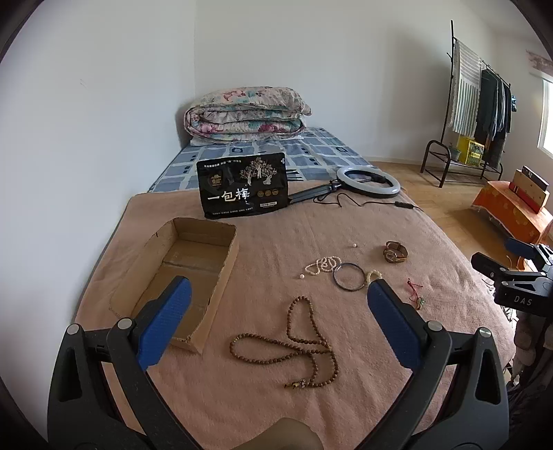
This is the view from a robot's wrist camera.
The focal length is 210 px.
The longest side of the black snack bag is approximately 236 mm.
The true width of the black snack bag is 157 mm.
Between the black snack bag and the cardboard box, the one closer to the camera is the cardboard box.
